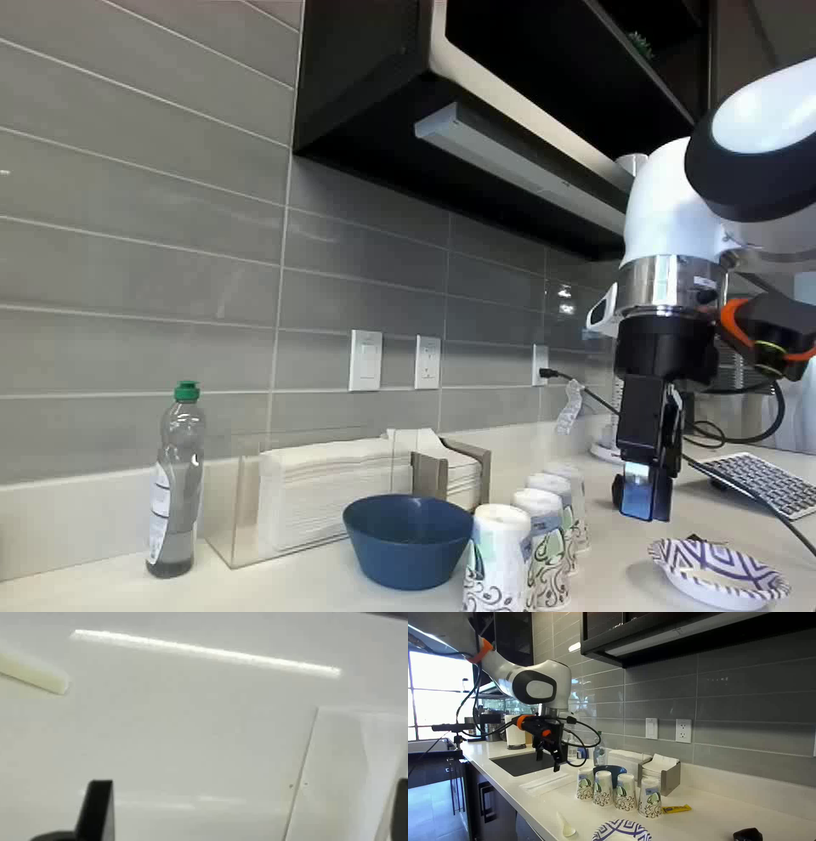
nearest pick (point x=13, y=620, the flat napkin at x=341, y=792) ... point x=13, y=620
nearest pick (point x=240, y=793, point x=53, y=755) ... point x=53, y=755
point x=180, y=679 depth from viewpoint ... 12.5 inches
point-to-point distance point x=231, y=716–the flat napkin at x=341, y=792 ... 4.4 inches
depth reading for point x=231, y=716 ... 13.3 inches
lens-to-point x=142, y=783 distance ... 13.1 inches
